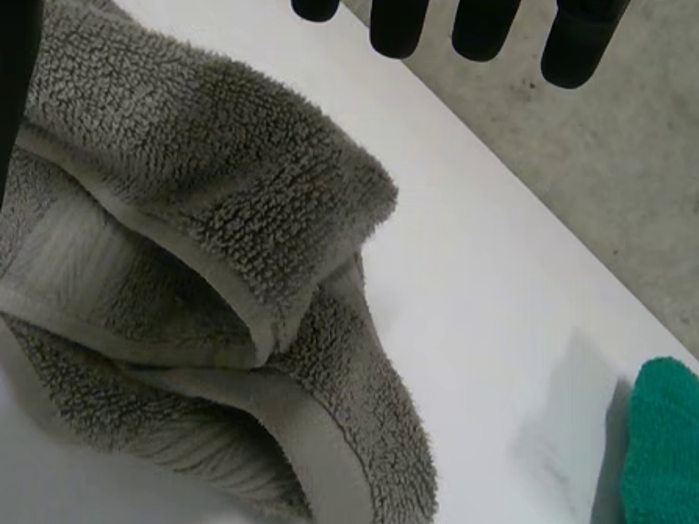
Which is nearer to us in this shot, the point at [138, 509] or the point at [494, 310]? Answer: The point at [138, 509].
Range to the towel at [193, 190]? Give it in centimeters. Answer: 18 cm.
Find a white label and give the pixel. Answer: I can't spot any white label.
Is the point at [585, 437] nearer the camera than the point at [243, 82] is? Answer: No.
